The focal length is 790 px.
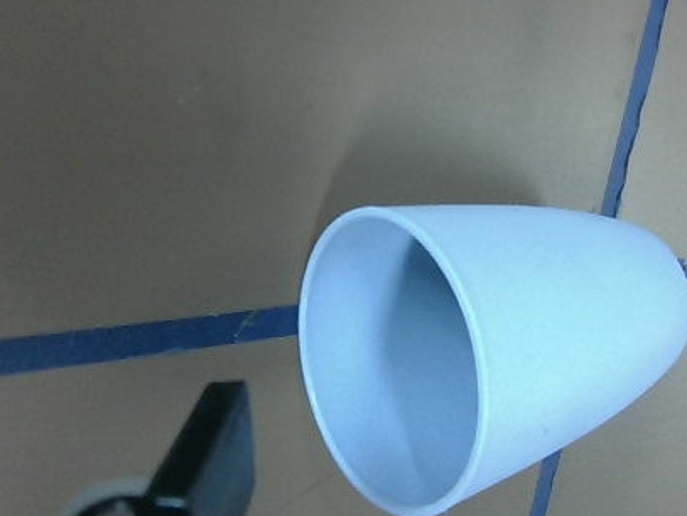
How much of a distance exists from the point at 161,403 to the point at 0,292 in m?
0.05

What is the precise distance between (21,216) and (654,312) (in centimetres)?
16.8

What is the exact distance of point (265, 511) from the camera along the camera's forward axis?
26.1 centimetres

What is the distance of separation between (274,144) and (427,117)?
49 mm

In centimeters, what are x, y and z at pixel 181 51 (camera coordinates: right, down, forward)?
(-3.9, -5.0, 19.3)

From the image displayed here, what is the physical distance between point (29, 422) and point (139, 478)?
0.117 ft

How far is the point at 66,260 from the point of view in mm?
200

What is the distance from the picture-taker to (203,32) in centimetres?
19.4

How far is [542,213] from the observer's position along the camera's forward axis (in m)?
0.22

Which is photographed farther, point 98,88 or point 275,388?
point 275,388

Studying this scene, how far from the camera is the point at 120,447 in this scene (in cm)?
22.7

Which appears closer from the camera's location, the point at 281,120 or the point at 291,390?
the point at 281,120

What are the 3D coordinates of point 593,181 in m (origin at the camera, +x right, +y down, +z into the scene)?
(0.090, -0.028, 0.277)

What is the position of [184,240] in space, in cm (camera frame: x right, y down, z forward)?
(-4.1, -0.5, 21.2)

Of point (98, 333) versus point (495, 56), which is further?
point (495, 56)

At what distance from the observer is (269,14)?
0.20 meters

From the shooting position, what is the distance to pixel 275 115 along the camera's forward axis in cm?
21.1

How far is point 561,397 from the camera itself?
0.19 meters

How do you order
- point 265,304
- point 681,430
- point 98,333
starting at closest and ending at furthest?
point 98,333 < point 265,304 < point 681,430

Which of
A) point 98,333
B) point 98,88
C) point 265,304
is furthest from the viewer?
point 265,304

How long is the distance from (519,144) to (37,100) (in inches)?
5.67

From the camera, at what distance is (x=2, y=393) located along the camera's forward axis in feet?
0.67

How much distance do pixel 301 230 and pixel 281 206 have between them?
0.01m
